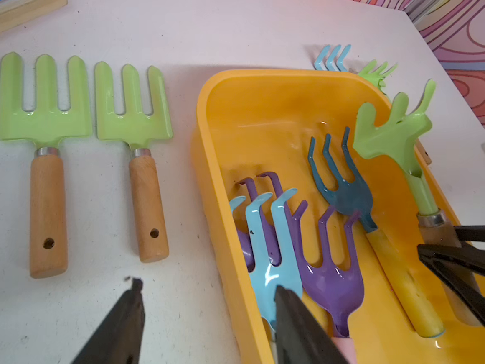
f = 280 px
**Is the green hand rake at (45,125) left or right of the gripper, and by how much?
[A] right: 134 mm
[B] left: 134 mm**
[B]

**Along the tool's pointing axis, how far past the tip is the green hand rake at (45,125)?
[A] 27 mm
[B] 49 mm
[C] 155 mm
[D] 87 mm**
[C]

